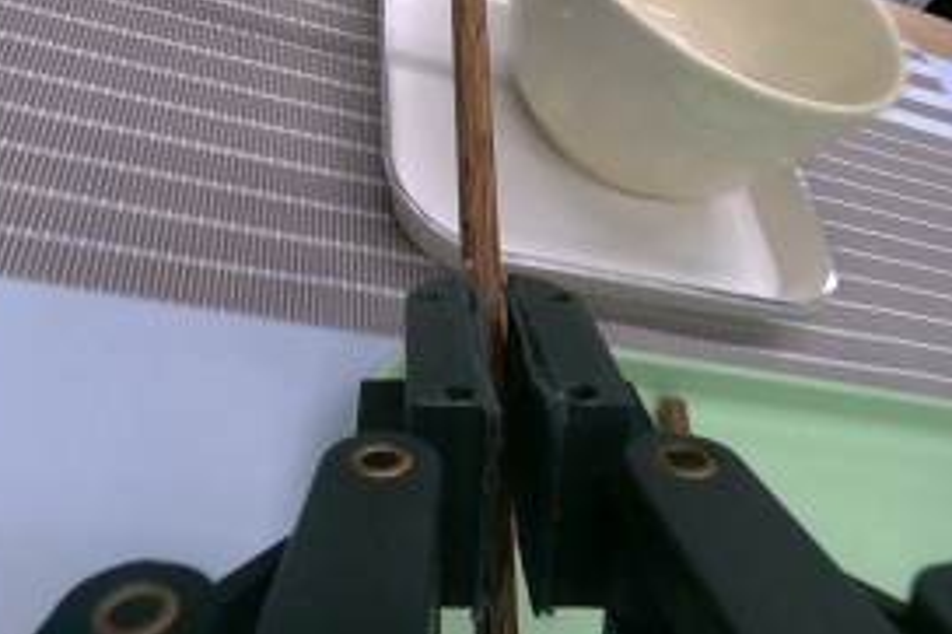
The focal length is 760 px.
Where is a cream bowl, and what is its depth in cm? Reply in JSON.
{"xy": [768, 43], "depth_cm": 26.3}
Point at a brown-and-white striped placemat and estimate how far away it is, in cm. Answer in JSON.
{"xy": [71, 113], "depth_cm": 19.7}
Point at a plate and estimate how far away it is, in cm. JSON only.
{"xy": [726, 253], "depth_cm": 25.0}
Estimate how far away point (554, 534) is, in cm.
8.0
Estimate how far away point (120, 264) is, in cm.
17.8
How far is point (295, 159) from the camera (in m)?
0.214
